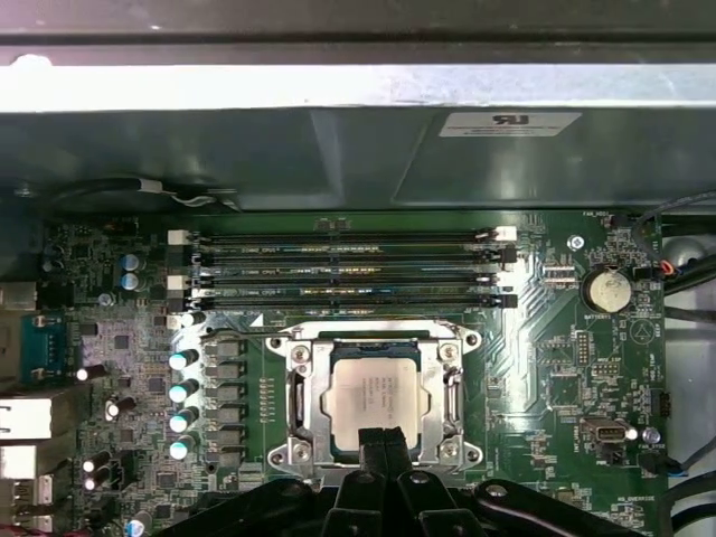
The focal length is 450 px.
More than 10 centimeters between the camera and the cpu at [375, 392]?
Yes
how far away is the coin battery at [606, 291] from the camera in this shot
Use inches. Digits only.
8
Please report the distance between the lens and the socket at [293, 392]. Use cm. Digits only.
21
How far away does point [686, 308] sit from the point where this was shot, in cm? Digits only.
23
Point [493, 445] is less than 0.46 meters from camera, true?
Yes
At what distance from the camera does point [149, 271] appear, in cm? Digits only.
21
